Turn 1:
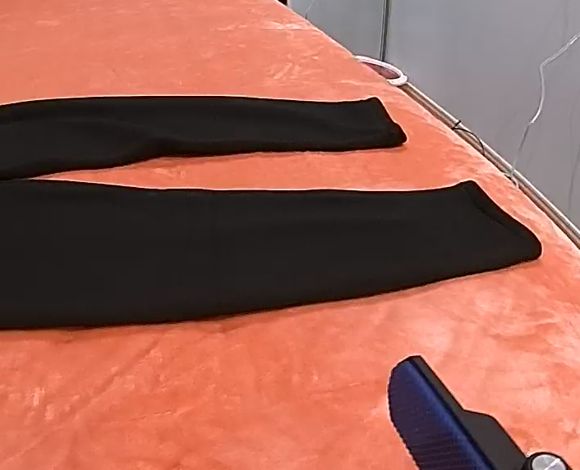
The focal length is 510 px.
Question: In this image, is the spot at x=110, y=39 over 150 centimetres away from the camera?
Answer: Nope

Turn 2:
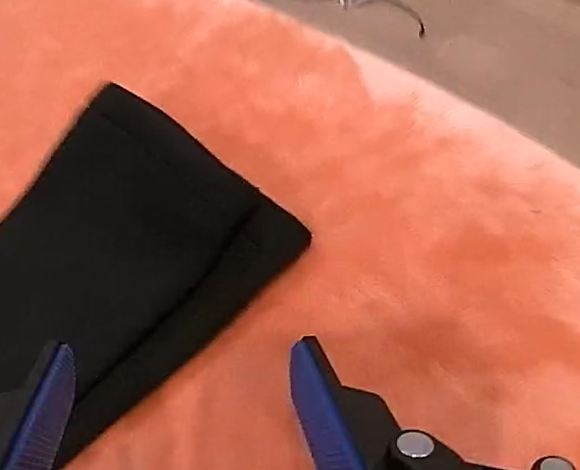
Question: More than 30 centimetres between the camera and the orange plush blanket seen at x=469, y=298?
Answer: Nope

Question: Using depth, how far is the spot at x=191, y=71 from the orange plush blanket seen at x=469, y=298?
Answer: 20.6 centimetres

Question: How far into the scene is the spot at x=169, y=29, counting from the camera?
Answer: 32.1 centimetres

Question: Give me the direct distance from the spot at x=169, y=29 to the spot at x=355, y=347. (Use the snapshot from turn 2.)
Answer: 25.6 centimetres

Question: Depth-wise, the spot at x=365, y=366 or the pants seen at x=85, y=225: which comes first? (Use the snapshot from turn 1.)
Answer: The spot at x=365, y=366

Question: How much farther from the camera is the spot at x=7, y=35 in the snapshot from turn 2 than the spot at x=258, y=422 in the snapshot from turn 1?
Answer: 17.1 centimetres

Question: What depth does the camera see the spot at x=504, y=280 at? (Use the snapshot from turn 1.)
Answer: 38.7 centimetres

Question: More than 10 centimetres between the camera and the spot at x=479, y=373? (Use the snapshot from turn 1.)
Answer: Yep

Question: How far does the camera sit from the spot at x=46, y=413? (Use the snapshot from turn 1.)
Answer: 23.9 centimetres

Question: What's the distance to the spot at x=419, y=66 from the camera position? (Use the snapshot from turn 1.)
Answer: 202.8 centimetres

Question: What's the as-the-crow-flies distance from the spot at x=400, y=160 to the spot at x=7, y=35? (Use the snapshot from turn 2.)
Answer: 43.6 centimetres

